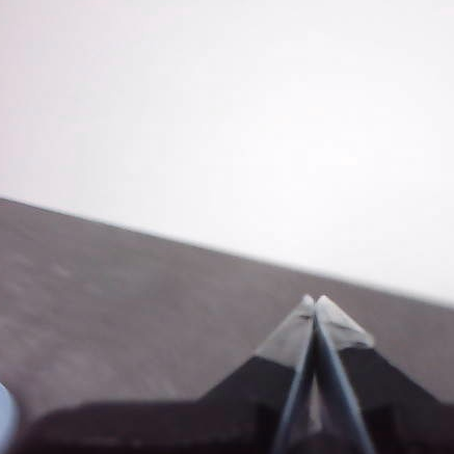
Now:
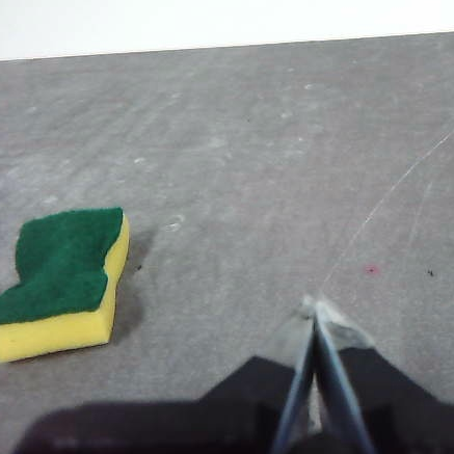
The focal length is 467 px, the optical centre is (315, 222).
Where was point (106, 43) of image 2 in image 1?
[182, 223]
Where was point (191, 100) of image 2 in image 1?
[238, 317]
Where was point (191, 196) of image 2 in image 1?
hidden
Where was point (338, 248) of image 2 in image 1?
out of view
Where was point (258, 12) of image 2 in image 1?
[313, 240]
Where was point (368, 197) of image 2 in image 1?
out of view
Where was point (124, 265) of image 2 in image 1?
out of view
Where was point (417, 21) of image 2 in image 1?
[444, 286]
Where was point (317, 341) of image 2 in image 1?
on the gripper
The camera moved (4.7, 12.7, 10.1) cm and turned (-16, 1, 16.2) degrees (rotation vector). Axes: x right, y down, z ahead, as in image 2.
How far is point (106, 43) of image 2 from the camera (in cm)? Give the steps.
Match in image 1: (182, 223)
Lens distortion: small
Without the rotation = (182, 223) rotated by (16, -1, -16.2) degrees = (156, 131)
Shift in y = 131 − 43 = 88 px
Pixels from centre = 131 − 222 = -91 px
Depth = (focal length × move down − pixels from centre × move ahead) / shift = (467 × 12.7 − (-91) × 10.1) / 88 = (5930.9 − (-919.1)) / 88 = 6850 / 88 = 77.8 cm
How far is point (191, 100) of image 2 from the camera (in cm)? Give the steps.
Match in image 1: (238, 317)
Lens distortion: small
Without the rotation = (238, 317) rotated by (16, -1, -16.2) degrees = (242, 205)
Shift in y = 205 − 100 = 105 px
Pixels from centre = 205 − 222 = -17 px
Depth = (focal length × move down − pixels from centre × move ahead) / shift = (467 × 12.7 − (-17) × 10.1) / 105 = (5930.9 − (-171.7)) / 105 = 6102.6 / 105 = 58.1 cm
